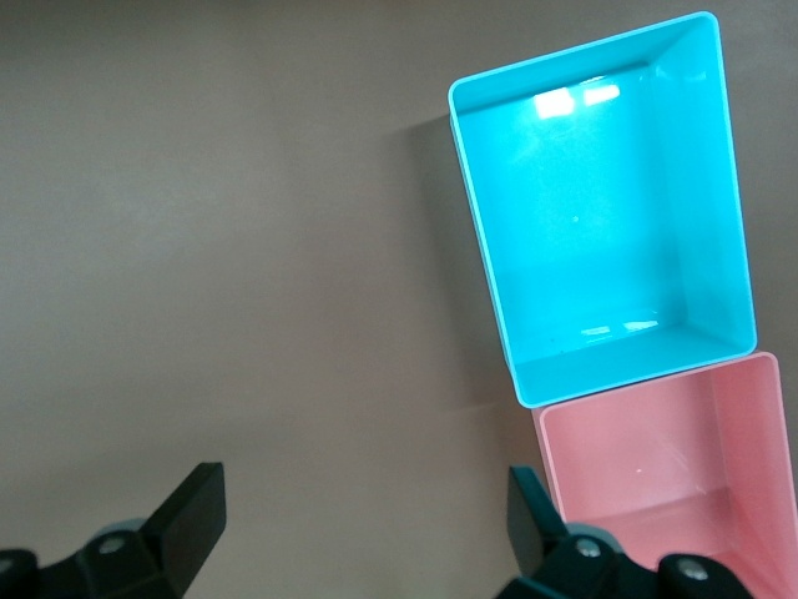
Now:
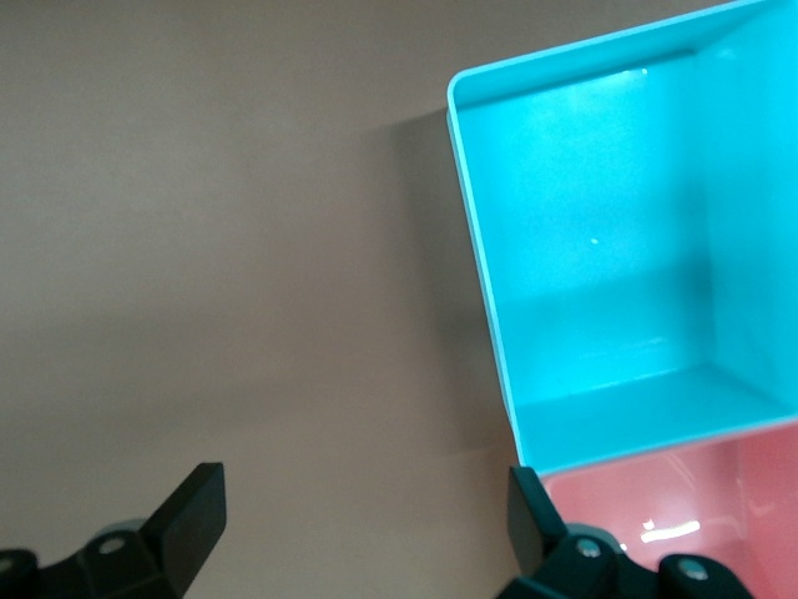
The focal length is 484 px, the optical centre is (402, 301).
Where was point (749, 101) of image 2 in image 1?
[690, 99]
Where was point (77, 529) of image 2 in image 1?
[142, 477]
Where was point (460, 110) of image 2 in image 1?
[460, 114]
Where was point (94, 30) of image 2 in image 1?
[174, 62]
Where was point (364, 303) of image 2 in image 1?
[386, 275]
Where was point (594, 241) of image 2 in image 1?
[575, 219]
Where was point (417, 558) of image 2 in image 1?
[433, 504]
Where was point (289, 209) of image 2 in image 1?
[324, 198]
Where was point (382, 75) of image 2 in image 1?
[398, 89]
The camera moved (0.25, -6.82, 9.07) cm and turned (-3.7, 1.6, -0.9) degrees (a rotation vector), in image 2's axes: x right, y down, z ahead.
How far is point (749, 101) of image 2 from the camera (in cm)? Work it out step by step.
Match in image 1: (690, 99)
Lens distortion: small
Corrected for the turn = (690, 99) rotated by (3.7, -1.6, 0.9) degrees = (683, 69)
Disparity in x = 683 - 749 = -66 px
Pixels from centre = 683 - 402 = 281 px
Depth = (focal length * move right - pixels from centre * move ahead) / disparity = (484 * 0.25 - 281 * 9.07) / (-66) = (121 - 2548.67) / (-66) = -2427.67 / (-66) = 36.8 cm
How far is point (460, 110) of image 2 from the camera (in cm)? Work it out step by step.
Match in image 1: (460, 114)
Lens distortion: small
Corrected for the turn = (460, 114) rotated by (3.7, -1.6, 0.9) degrees = (451, 79)
Disparity in y = 79 - 110 = -31 px
Pixels from centre = 79 - 301 = -222 px
Depth = (focal length * move down - pixels from centre * move ahead) / disparity = (484 * (-6.82) - (-222) * 9.07) / (-31) = (-3300.88 - (-2013.54)) / (-31) = -1287.34 / (-31) = 41.5 cm
